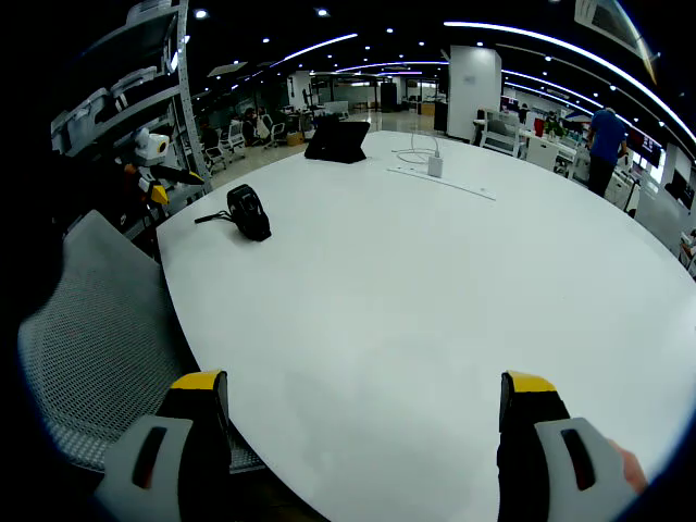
I want to know how far the tape measure @ (x=247, y=210) is from the point at (x=309, y=222). Use a full sentence. The point at (x=309, y=222) lies at a distance from the tape measure @ (x=247, y=210) of about 11.2 centimetres.
how far away is the tape measure @ (x=247, y=210) from the camera in this shot
Use a full sentence. In this image, the depth of the tape measure @ (x=247, y=210) is roughly 34.0 centimetres.
How far is the point at (x=534, y=169) from me, looking through this camera? Use a full sentence. From the viewpoint of this photo, the point at (x=534, y=169) is 67.6 centimetres away.
what depth is the point at (x=469, y=225) at
Use a full sentence. The point at (x=469, y=225) sits 36.4 centimetres from the camera.
camera to the point at (x=281, y=331) distance pls
Use a full sentence. From the lens, the point at (x=281, y=331) is about 23.4 centimetres away.
